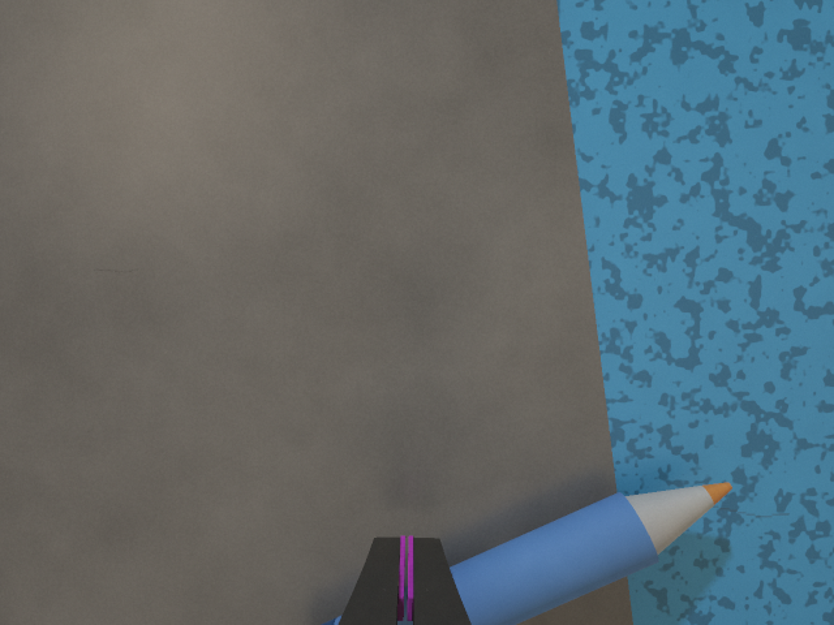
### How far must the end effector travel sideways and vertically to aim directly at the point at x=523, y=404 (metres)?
0.033 to the right, then 0.035 up

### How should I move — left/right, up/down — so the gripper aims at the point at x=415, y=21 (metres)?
0.002 to the right, then 0.142 up

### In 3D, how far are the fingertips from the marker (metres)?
0.043

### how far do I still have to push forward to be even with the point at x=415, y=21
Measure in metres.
0.016

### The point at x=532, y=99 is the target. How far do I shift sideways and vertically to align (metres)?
0.035 to the right, then 0.120 up

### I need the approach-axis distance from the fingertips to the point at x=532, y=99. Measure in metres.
0.015

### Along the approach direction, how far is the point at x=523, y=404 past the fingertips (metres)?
0.013

